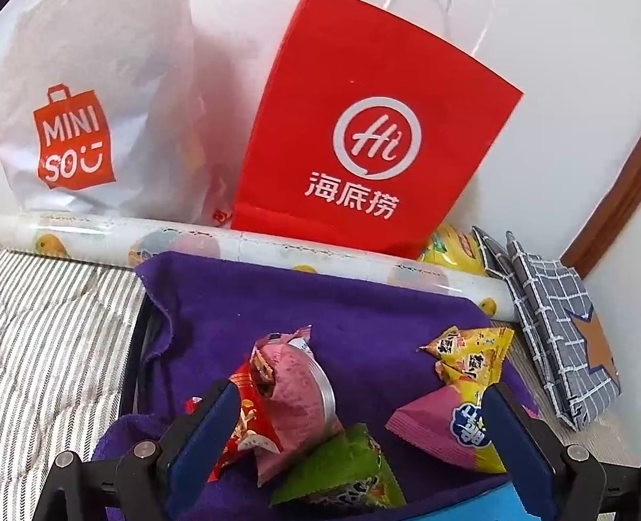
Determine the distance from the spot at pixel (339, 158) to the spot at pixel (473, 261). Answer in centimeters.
27.3 centimeters.
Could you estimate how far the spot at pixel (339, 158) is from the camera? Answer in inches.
11.7 inches.
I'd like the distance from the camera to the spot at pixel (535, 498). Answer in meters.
0.051 meters.
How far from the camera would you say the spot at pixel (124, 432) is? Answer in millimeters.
126 millimeters.
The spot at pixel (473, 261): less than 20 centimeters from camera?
No.
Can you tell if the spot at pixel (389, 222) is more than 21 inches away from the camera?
No.
